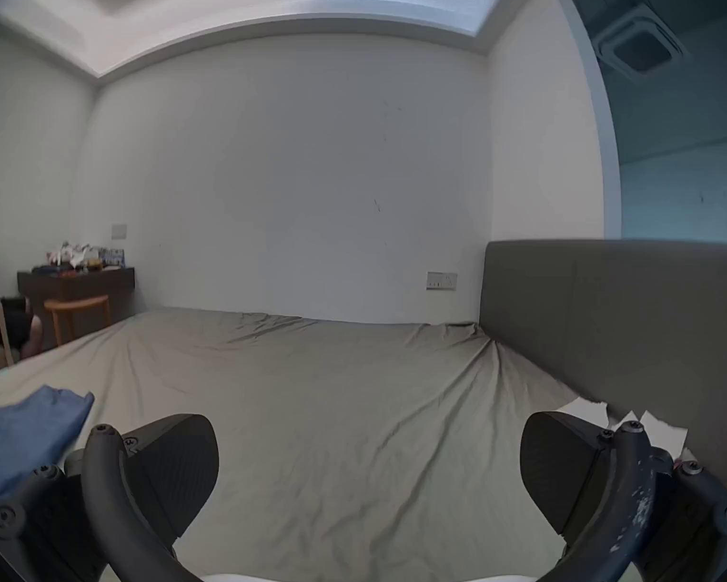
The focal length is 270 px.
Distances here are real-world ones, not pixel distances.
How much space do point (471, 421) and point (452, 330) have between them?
0.85 m

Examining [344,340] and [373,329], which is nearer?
[344,340]

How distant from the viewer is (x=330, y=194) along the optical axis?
1.40 metres

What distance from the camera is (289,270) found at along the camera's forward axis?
1458mm

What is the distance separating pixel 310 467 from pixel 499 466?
376mm

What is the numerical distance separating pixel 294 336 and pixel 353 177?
890 millimetres

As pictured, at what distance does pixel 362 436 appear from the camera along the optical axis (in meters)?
0.55

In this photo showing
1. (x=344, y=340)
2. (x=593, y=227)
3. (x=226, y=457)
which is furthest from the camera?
(x=344, y=340)

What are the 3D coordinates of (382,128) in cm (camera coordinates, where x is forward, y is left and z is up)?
(135.5, -10.4, 91.8)

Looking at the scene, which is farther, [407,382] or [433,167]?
[433,167]

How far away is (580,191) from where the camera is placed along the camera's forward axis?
0.72 metres

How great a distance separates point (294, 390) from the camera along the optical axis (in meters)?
0.73

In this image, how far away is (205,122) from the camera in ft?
4.28

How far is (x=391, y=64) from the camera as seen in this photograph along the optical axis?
1288 mm

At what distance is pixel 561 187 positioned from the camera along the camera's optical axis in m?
0.83

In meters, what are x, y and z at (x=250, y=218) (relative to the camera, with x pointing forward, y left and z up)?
(1.408, 0.640, 0.407)

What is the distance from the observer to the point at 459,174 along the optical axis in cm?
140.1

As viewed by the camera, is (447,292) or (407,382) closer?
(407,382)

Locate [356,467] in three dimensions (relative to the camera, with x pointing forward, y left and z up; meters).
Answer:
(0.453, 0.016, -0.342)

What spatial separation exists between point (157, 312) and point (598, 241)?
2083 millimetres

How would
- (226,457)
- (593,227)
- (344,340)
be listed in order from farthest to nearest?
1. (344,340)
2. (593,227)
3. (226,457)

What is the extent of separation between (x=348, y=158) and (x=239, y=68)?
3.389 feet

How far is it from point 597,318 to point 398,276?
1.03 m
